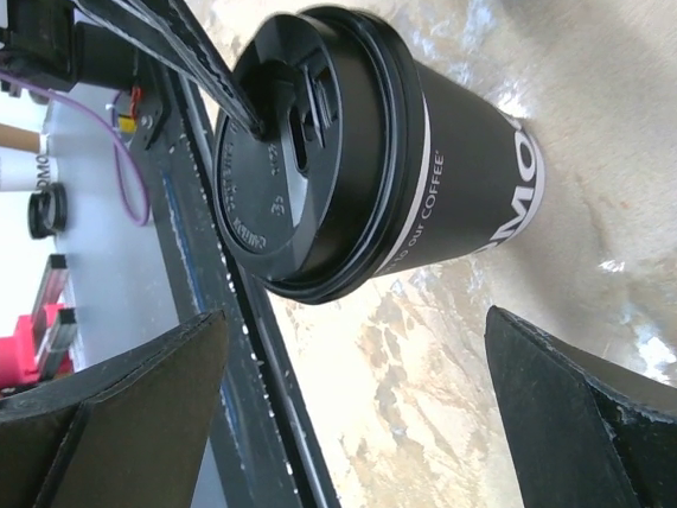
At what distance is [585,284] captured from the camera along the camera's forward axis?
0.611ft

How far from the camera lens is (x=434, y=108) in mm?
134

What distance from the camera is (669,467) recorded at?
0.194ft

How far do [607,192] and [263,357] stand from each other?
281 millimetres

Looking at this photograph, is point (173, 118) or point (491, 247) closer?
point (491, 247)

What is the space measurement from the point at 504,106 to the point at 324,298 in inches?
5.35

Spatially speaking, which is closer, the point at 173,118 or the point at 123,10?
the point at 123,10

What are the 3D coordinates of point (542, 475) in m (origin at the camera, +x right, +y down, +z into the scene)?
(0.046, 0.050, 0.102)

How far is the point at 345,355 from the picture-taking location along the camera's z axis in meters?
0.301

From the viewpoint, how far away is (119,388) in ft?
0.280

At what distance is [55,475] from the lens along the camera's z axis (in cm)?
6.7

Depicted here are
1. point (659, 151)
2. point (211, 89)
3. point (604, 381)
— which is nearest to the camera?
point (604, 381)

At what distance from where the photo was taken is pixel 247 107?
0.460 feet

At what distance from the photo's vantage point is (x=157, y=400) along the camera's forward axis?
0.327 feet

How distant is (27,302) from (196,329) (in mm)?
1122

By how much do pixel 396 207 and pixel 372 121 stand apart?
22 millimetres

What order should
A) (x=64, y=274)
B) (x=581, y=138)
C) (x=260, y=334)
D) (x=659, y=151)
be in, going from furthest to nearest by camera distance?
(x=64, y=274) > (x=260, y=334) > (x=581, y=138) > (x=659, y=151)

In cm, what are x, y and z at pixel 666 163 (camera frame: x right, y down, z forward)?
(11.9, -3.3, 16.3)

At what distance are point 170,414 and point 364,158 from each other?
0.249 ft

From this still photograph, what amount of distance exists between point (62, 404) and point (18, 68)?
491 mm

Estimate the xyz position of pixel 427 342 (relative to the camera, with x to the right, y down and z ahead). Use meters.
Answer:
(0.048, 0.048, 0.250)

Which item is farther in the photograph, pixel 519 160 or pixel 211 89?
pixel 519 160

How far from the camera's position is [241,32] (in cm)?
38.8
